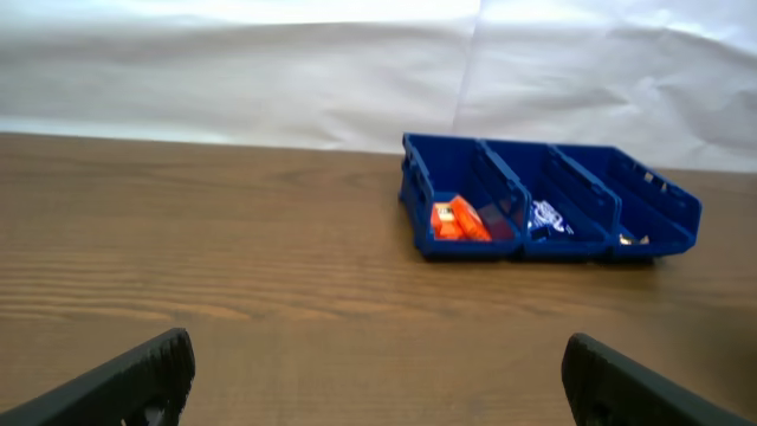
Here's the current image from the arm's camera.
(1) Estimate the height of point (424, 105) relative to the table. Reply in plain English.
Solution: Its height is 3.4 inches.
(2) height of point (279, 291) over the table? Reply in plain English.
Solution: It's 0.0 inches up.
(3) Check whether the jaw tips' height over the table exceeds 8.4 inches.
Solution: No
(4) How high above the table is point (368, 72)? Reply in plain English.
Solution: It's 4.9 inches up.
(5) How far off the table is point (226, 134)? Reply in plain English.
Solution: Its height is 0.7 inches.
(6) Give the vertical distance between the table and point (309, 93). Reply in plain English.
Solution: Its height is 3.5 inches.
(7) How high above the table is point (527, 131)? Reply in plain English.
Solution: Its height is 2.1 inches.
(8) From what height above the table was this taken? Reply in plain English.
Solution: It's 9.8 inches up.
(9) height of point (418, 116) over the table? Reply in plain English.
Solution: Its height is 2.6 inches.
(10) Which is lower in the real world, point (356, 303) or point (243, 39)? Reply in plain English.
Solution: It's point (356, 303).
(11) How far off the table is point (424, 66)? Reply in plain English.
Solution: Its height is 5.5 inches.
